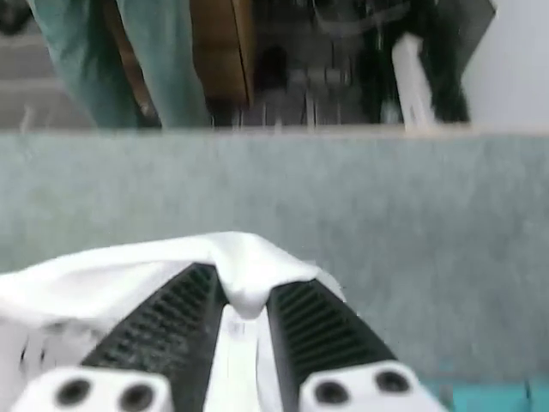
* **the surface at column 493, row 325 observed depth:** 26.0cm
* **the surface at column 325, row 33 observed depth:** 125.2cm
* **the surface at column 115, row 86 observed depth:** 90.5cm
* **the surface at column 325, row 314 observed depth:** 10.0cm
